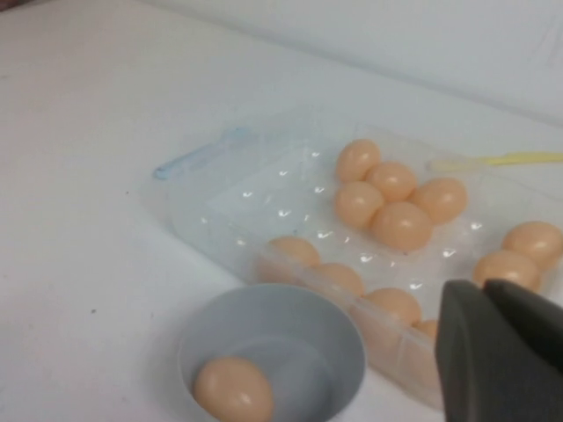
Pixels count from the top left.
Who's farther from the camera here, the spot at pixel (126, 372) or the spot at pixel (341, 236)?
The spot at pixel (341, 236)

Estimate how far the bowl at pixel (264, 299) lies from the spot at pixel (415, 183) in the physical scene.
197 millimeters

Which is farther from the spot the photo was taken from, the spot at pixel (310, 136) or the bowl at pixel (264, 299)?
The spot at pixel (310, 136)

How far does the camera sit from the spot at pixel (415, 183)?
498 millimeters

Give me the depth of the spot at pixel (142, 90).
756 millimeters

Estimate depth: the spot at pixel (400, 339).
349 millimeters

